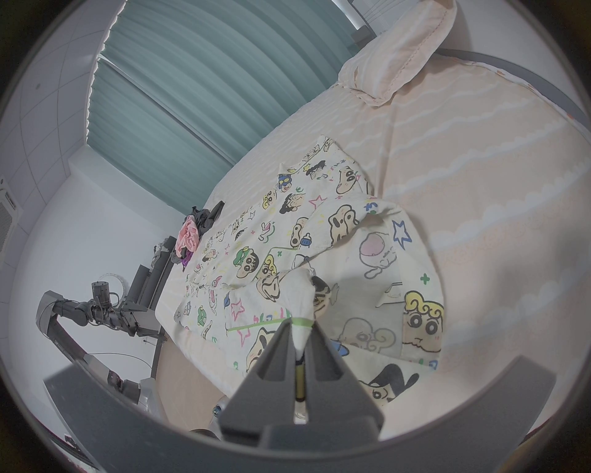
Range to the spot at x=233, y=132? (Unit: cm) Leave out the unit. 137.2
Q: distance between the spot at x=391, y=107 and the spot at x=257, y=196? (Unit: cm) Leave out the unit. 39.8
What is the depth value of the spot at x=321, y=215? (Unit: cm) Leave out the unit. 18.3
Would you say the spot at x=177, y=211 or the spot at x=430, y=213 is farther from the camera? spot at x=177, y=211
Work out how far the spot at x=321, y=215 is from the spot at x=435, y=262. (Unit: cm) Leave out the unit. 12.5
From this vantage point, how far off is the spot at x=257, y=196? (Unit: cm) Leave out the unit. 44.3
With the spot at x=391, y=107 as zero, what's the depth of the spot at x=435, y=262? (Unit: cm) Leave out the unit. -13.4
